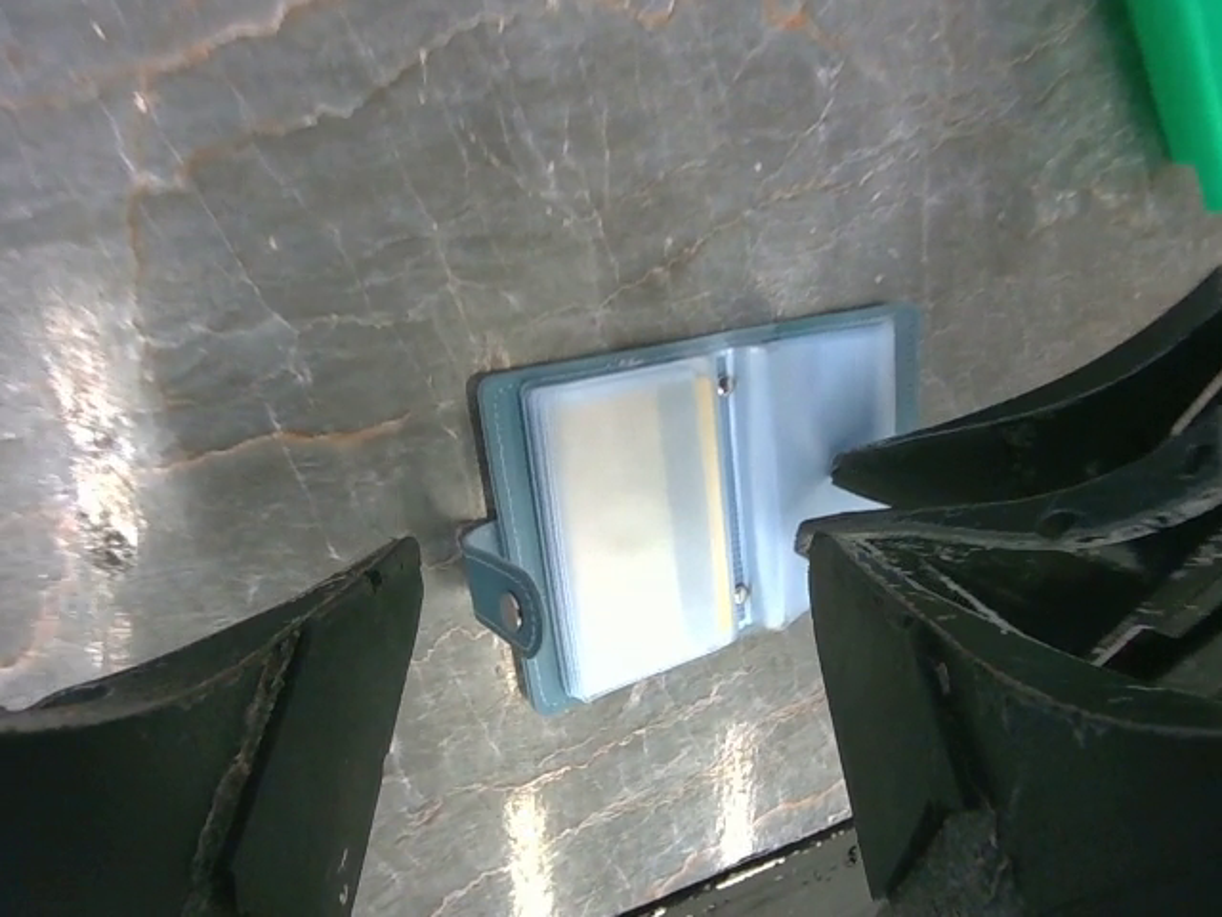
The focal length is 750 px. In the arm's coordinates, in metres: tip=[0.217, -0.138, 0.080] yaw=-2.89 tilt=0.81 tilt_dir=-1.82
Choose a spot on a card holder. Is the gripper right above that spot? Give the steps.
Card holder: at (655, 472)
Going straight down, the gripper lands at: (507, 495)
Offset right in the image ≈ 0.045 m
Offset up in the image ≈ 0.003 m
Image right, in the arm's axes = (cos(yaw), sin(yaw)) = (cos(-2.89), sin(-2.89)) = (-0.969, -0.249)
Image up, in the arm's axes = (-sin(yaw), cos(yaw)) = (0.249, -0.969)
Move = offset right × image right + offset up × image up = 0.045 × (-0.969, -0.249) + 0.003 × (0.249, -0.969) = (-0.043, -0.014) m
New position = tip + move = (0.217, -0.138) + (-0.043, -0.014) = (0.174, -0.152) m
Length of the move = √((-0.043)² + (-0.014)²) = 0.045 m
Lined up (within 0.02 m)? 0.045 ≥ 0.02, so no
